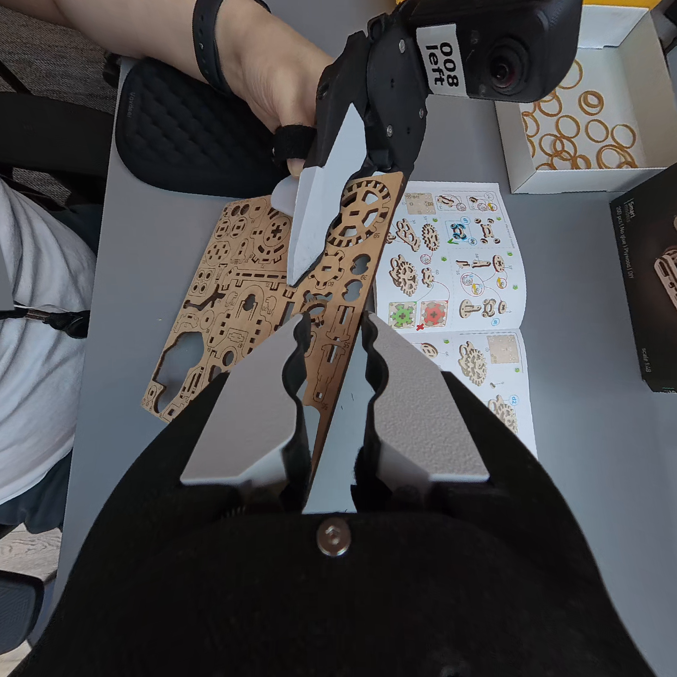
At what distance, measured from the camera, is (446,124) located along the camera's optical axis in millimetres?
296

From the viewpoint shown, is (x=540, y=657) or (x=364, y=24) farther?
(x=364, y=24)

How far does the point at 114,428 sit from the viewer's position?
0.747ft

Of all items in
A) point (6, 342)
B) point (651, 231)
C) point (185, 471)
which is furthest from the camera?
point (651, 231)

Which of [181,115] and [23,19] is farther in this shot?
[23,19]

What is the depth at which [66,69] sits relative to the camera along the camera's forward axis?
101.3 centimetres

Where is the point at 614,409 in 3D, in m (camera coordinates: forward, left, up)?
(0.271, -0.264, -0.068)

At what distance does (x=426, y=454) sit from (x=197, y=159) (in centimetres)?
29.1

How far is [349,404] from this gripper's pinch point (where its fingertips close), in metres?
0.120

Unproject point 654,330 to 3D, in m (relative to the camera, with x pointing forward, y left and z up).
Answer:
(0.266, -0.295, 0.007)

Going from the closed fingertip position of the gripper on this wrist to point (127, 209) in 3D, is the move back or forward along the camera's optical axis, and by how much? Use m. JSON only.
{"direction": "forward", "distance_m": 0.099}

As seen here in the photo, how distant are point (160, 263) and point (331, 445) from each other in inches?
8.54

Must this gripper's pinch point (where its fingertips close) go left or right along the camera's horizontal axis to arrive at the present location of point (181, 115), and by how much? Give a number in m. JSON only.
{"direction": "left", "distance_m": 0.136}

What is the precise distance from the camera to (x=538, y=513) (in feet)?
0.187

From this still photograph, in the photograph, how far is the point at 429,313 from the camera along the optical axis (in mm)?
255

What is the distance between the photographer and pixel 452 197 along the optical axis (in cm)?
28.2

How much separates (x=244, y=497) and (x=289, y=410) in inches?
0.93

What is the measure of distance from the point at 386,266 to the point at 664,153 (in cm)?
33.0

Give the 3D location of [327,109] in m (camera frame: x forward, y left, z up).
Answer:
(0.145, 0.005, 0.116)

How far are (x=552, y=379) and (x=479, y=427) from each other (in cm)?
25.6

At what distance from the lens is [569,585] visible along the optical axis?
0.155ft

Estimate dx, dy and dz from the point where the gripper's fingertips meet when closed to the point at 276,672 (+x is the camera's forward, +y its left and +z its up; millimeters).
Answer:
(-116, 6, -57)

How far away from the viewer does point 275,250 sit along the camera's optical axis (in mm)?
194

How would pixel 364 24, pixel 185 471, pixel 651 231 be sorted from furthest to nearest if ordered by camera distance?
pixel 364 24
pixel 651 231
pixel 185 471

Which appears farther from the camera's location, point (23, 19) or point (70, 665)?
point (23, 19)

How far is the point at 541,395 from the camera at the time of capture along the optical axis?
0.266 m

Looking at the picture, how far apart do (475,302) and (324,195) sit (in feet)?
0.564
